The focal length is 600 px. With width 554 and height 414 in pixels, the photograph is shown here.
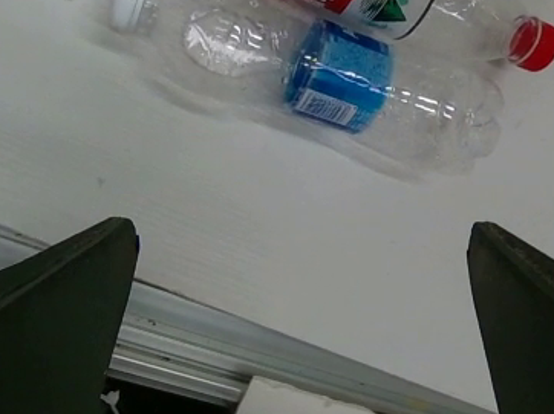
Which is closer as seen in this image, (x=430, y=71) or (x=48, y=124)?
(x=48, y=124)

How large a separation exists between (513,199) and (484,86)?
0.092 metres

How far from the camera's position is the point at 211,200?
379 mm

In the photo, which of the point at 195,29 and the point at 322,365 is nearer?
the point at 195,29

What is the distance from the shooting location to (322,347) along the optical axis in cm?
42.4

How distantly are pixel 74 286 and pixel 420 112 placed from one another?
31.3 centimetres

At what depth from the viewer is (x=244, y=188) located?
0.382 metres

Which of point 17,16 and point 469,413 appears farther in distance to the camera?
point 469,413

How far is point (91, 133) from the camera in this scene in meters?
0.352

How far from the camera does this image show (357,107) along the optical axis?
32.1cm

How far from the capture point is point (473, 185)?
41.8 cm

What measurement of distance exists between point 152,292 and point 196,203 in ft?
0.209

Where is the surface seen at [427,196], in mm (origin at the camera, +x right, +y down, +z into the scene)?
(105, -8, 412)

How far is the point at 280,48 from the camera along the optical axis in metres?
0.361

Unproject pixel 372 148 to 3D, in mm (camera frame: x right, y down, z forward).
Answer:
(64, -39, 394)

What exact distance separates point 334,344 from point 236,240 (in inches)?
4.17

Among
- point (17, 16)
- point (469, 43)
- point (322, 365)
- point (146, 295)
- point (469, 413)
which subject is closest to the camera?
point (17, 16)

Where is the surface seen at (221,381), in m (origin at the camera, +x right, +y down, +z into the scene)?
(-0.037, 0.117, 0.416)

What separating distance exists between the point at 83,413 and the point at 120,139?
0.821 feet

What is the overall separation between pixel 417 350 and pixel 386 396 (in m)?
0.041

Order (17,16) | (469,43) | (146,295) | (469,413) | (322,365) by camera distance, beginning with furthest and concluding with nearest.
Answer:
(469,413)
(322,365)
(146,295)
(469,43)
(17,16)

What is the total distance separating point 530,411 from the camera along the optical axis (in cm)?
10.5

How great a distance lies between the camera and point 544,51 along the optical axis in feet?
1.161
